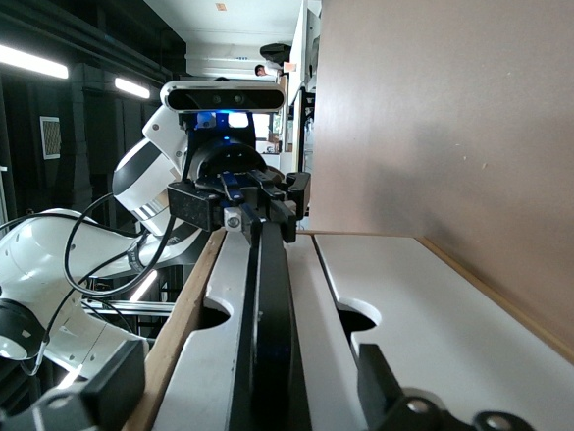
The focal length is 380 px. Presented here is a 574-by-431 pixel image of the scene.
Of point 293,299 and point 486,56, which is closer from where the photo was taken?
point 293,299

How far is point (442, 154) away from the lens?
0.347 m

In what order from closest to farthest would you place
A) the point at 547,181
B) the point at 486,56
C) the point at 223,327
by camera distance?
the point at 223,327 < the point at 547,181 < the point at 486,56

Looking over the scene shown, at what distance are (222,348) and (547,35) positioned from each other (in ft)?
0.806

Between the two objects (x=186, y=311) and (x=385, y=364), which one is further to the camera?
(x=186, y=311)

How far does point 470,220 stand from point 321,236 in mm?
122

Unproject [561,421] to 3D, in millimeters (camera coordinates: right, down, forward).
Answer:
(101, 76, 141)

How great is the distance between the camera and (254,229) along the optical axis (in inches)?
9.66

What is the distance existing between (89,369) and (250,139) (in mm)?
481

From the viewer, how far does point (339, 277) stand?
0.839ft

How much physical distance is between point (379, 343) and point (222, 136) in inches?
9.61

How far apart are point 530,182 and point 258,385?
0.655 feet

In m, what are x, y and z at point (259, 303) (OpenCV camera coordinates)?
(-0.011, 0.034, 0.146)

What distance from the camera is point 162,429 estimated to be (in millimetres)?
126

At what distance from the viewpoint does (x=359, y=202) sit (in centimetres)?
65.0

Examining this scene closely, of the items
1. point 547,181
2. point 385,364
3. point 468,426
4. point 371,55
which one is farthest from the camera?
point 371,55

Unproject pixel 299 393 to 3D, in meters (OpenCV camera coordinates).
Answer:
(0.005, 0.066, 0.141)

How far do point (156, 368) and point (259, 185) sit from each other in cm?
17.0

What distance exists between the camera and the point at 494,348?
18.5 cm

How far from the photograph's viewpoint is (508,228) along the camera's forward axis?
0.248 metres

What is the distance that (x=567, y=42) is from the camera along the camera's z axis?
20.3 cm

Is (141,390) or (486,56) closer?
(141,390)

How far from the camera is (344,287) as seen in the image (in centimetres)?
24.0
